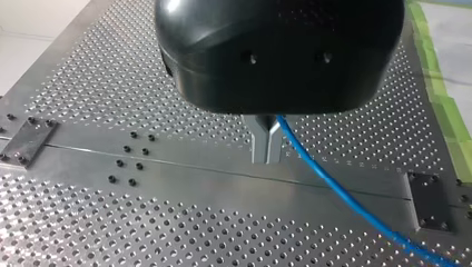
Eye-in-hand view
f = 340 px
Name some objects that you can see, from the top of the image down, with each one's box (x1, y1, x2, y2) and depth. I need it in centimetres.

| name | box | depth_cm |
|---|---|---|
| green tape | [407, 0, 472, 182] | 60.3 |
| black metal plate | [405, 172, 453, 231] | 49.5 |

